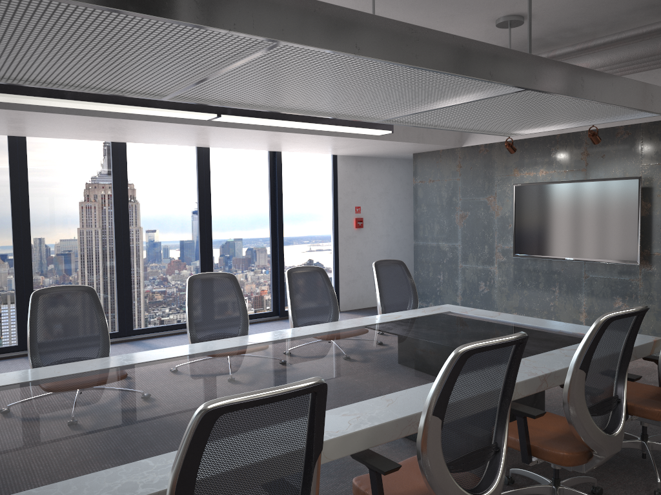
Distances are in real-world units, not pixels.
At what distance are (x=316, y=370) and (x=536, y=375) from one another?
116 centimetres

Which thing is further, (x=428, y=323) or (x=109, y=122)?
(x=109, y=122)

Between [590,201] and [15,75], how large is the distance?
592 cm

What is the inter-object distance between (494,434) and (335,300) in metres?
2.68

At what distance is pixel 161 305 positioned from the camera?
7.73 metres

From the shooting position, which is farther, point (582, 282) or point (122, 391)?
point (582, 282)

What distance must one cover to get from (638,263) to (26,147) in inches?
277

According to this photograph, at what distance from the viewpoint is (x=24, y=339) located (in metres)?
6.75

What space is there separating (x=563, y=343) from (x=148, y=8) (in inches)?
122

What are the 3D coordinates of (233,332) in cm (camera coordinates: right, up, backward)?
(-74, -65, -441)

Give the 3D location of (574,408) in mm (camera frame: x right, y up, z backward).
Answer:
(1119, -743, -2630)

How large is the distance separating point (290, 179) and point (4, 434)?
6778 mm

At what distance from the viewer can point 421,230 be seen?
8993 mm

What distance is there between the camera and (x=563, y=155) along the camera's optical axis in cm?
698

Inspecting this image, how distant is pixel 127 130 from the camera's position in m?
6.15

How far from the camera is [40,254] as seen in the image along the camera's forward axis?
684 cm

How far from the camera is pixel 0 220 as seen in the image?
6.58 meters

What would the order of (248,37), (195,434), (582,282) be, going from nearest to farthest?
1. (195,434)
2. (248,37)
3. (582,282)

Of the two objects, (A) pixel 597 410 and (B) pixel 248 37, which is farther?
(A) pixel 597 410

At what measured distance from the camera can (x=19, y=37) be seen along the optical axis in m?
2.21

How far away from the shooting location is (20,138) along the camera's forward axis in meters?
6.65

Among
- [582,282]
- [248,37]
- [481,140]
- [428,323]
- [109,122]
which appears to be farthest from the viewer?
[481,140]

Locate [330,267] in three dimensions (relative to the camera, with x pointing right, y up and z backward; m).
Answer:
(0.01, -0.33, -9.31)
